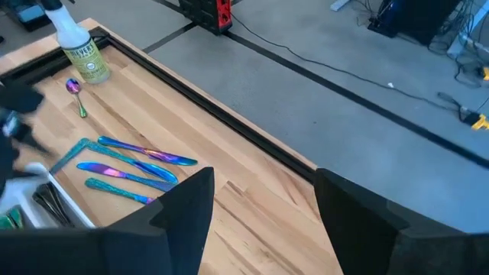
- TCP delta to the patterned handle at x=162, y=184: 170 mm left; 204 mm down; 326 mm forward
